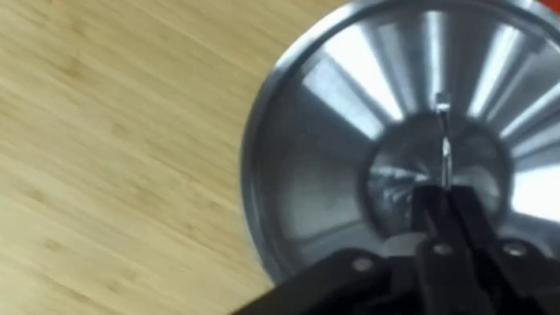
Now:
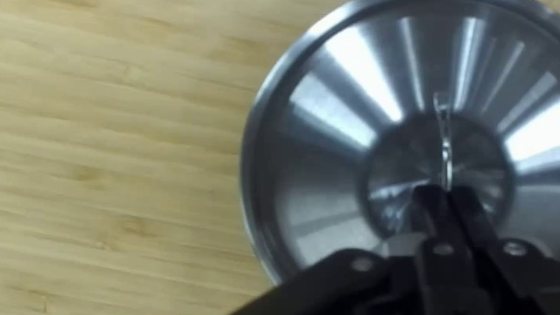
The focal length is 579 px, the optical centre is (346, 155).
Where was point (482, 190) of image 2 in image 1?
moved
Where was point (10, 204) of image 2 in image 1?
out of view
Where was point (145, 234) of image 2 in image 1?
out of view
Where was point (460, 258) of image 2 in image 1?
on the gripper
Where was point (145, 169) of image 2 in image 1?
out of view
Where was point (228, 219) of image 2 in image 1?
out of view
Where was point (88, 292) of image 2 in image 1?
out of view
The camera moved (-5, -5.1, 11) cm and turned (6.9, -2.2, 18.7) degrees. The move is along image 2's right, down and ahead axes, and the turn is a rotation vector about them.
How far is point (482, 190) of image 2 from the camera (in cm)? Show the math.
Same point in image 1: it moved, so can't triangulate
Depth by eye ≈ 18.1 cm
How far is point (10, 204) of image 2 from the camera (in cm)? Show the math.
Same point in image 1: out of view, so can't triangulate
Depth by eye ≈ 21.1 cm
